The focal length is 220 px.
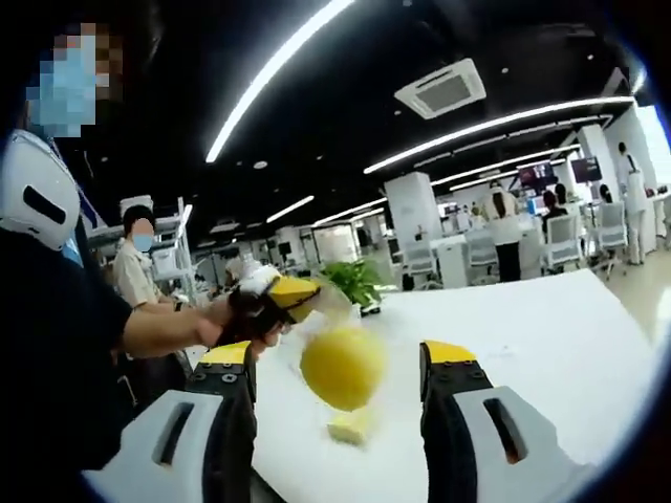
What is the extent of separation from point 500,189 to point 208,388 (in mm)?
2912

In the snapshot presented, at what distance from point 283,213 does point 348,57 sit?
4.171m

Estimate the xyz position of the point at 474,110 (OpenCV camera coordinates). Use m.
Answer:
(2.080, -2.083, 2.408)

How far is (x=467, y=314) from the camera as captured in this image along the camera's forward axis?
737 mm

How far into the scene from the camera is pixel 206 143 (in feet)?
7.563

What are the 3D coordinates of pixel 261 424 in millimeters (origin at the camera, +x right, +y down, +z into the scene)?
(-189, 443, 396)

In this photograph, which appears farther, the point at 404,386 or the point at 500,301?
the point at 500,301

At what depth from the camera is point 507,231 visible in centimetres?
202.6

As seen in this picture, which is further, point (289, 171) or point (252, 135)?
point (289, 171)

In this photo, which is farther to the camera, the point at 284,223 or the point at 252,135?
the point at 284,223

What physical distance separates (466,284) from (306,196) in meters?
3.845

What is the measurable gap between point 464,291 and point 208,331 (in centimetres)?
110.8

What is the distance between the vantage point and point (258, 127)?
2378mm

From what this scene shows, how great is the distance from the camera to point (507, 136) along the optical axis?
11.160 feet

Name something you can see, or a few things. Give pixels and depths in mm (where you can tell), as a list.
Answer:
- white table [524,325]
- dark sleeve [106,314]
- green potted plant [354,279]: 890 mm
- rounded yellow silicone block [342,367]: 147 mm

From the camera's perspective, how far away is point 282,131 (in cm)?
259.8

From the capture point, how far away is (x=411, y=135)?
3.220 m

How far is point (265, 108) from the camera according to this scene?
6.764 feet
